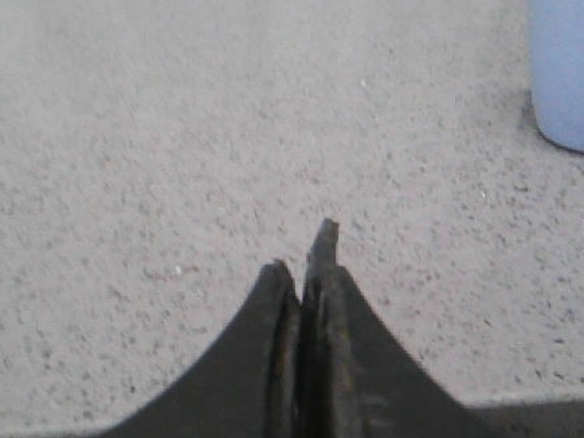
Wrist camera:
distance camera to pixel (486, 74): 39.4 cm
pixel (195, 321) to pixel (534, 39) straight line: 19.7 cm
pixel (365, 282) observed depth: 23.6 cm
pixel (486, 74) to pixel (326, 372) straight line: 34.6 cm
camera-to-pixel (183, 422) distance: 6.7 cm
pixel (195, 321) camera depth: 22.7 cm
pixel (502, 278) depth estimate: 23.2 cm
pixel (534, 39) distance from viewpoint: 29.4 cm
